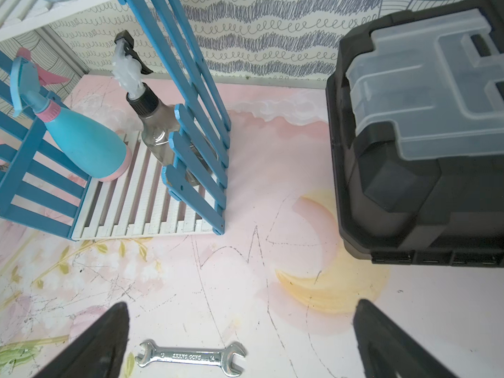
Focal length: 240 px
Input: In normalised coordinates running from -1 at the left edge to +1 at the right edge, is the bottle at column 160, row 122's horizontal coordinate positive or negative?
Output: negative
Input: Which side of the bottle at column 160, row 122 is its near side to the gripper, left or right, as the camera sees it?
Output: right
